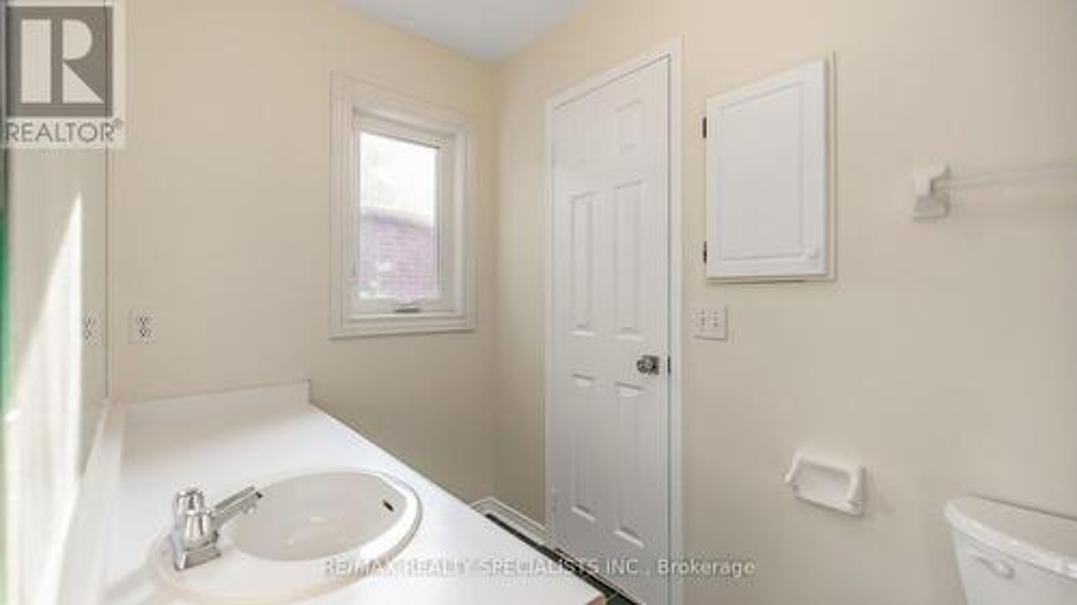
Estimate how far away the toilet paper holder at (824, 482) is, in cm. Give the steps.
Opposite edges: (785, 474), (864, 498)
Actual size ≈ 22.6 cm
Size in pixels = √((864 - 785)² + (498 - 474)²) = 83 px
Focal length ≈ 460 px
Depth = focal length × actual size / size in pixels = 460 × 22.6 / 83 = 125.3 cm
